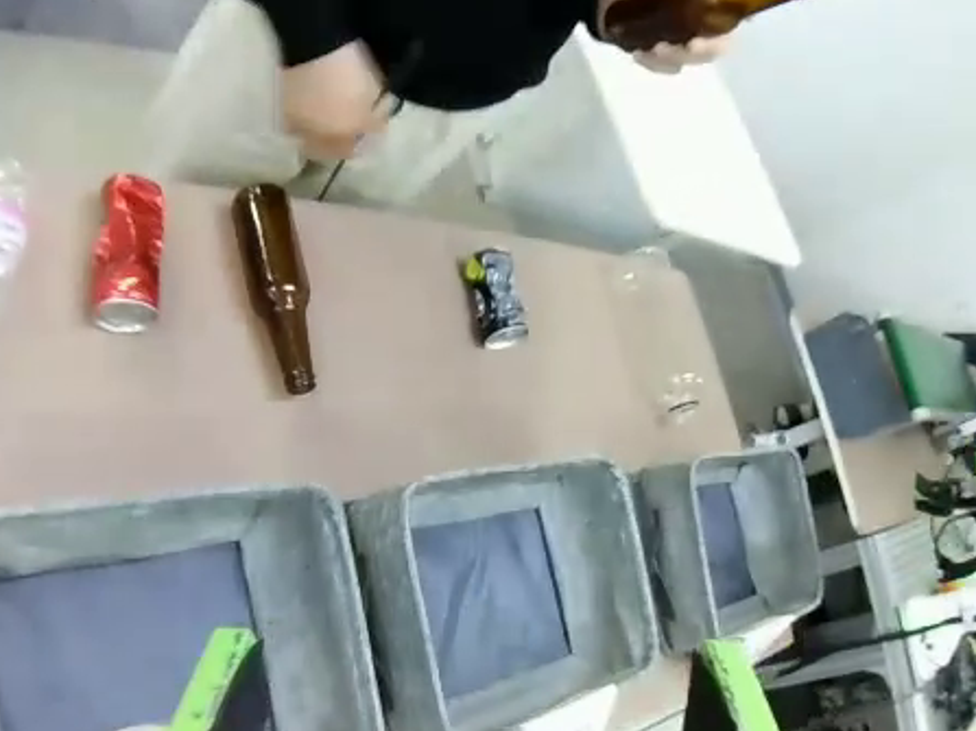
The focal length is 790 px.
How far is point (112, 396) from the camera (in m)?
0.591
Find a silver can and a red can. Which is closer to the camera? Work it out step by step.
Silver can: at (490, 295), depth ≈ 84.0 cm
Red can: at (129, 252), depth ≈ 57.8 cm
Compare the depths: 57.8 < 84.0
Answer: red can
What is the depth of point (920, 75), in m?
2.325
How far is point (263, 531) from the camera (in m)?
0.597
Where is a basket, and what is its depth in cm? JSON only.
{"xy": [789, 537], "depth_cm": 101.9}
